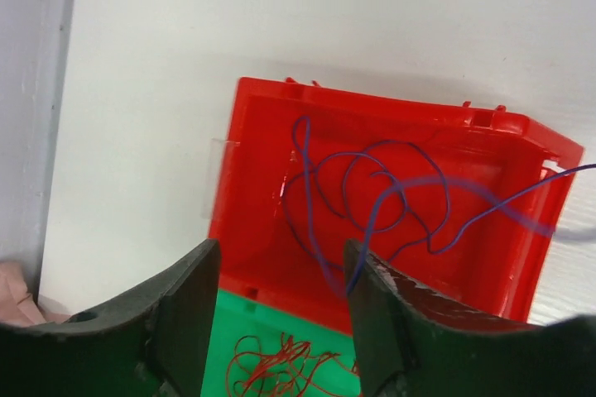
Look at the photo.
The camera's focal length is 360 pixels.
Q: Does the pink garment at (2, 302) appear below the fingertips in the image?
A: yes
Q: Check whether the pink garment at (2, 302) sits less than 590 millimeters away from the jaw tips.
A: yes
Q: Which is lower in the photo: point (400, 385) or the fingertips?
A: point (400, 385)
